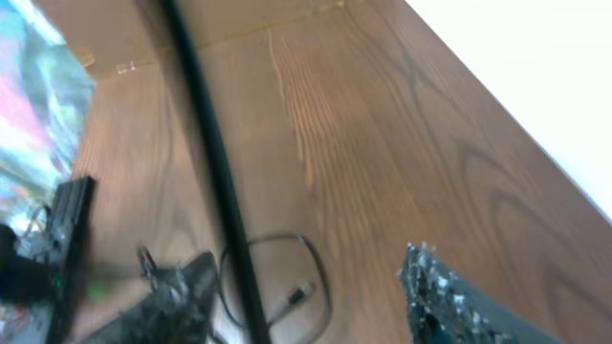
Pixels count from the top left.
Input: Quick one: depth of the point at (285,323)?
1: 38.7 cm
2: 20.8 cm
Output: 1
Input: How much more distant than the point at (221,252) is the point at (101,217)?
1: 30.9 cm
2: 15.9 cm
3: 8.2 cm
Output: 3
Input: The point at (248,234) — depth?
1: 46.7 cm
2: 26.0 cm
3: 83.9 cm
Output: 1
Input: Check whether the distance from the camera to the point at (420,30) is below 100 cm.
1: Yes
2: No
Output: 1
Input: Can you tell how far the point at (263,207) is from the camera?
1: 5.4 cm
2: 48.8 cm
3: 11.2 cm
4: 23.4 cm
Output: 2
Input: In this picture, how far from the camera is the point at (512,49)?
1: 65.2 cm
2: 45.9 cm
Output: 2
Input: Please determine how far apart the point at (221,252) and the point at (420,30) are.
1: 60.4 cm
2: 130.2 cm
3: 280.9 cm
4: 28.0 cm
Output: 1
